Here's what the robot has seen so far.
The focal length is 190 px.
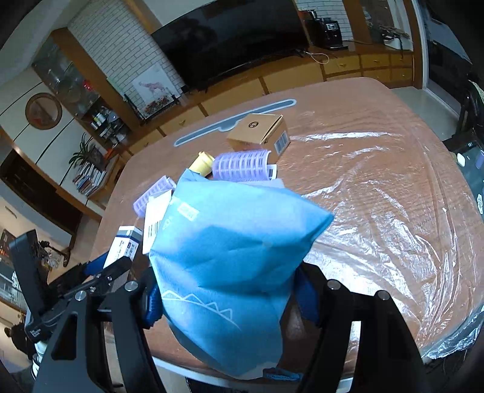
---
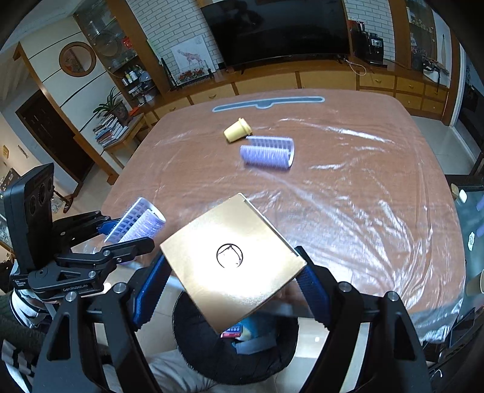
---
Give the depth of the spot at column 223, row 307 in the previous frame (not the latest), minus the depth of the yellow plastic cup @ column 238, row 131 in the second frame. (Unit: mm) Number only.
-229
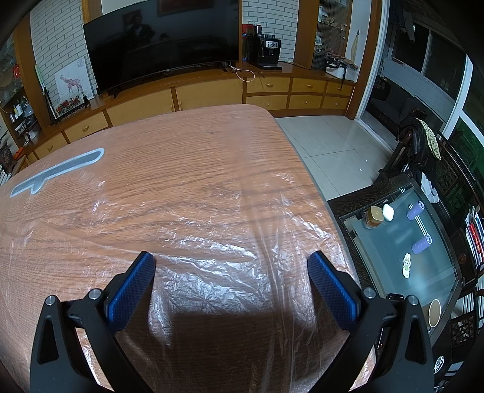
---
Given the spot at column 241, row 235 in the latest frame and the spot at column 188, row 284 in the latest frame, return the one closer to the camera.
spot at column 188, row 284 in the latest frame
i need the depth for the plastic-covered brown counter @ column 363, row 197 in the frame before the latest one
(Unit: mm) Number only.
191
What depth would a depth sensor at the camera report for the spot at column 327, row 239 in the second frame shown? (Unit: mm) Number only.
183
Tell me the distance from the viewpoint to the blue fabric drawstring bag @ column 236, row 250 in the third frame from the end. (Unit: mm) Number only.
67
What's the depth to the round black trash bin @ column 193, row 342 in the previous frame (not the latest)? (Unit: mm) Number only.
298
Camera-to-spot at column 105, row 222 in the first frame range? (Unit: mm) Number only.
350
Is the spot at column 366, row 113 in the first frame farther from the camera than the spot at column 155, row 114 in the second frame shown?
Nope.
